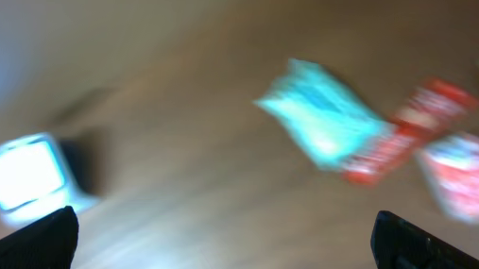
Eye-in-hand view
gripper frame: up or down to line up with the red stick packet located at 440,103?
down
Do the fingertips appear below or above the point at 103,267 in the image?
Above
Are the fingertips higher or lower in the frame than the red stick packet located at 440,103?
Lower
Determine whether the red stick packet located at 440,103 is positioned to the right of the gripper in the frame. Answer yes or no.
Yes
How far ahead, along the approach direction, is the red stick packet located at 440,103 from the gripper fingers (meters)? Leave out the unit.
0.245
